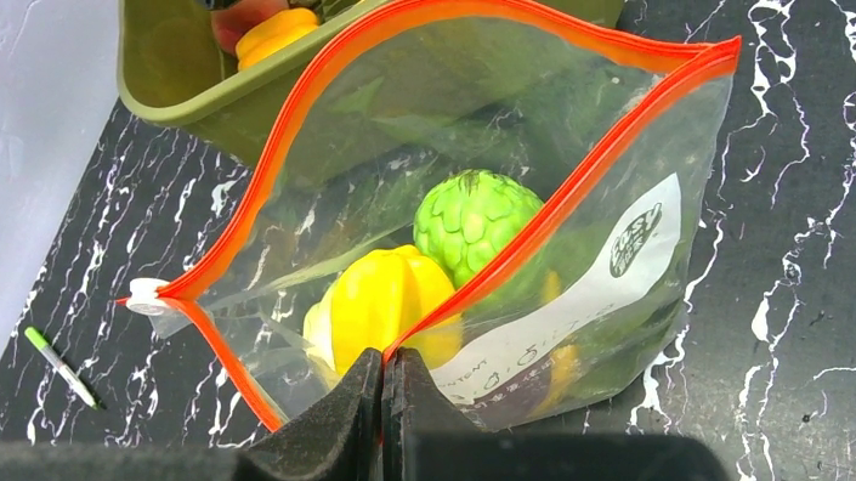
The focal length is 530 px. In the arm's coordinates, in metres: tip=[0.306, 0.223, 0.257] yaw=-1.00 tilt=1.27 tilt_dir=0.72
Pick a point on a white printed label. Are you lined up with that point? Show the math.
White printed label: pixel (509, 349)
Going straight down, the gripper lands at: (551, 433)
Gap right in the picture ≈ 0.028 m, after correcting for the viewing angle (in raw pixels, the point is left of the landing spot)
Gap up in the picture ≈ 0.005 m
Picture right, in the arm's axes = (cos(yaw), sin(yaw)) = (cos(-1.00), sin(-1.00)) = (0.540, -0.841)
Picture up, in the arm's axes = (-sin(yaw), cos(yaw)) = (0.841, 0.540)
Move = gap right * picture right + gap up * picture up = 0.028 * (0.540, -0.841) + 0.005 * (0.841, 0.540) = (0.019, -0.021) m
New position = tip + move = (0.306, 0.223) + (0.019, -0.021) = (0.325, 0.202) m
Distance to move = sqrt(0.019^2 + (-0.021)^2) = 0.028 m
Lined up (within 0.02 m)? 0.028 >= 0.02, so no
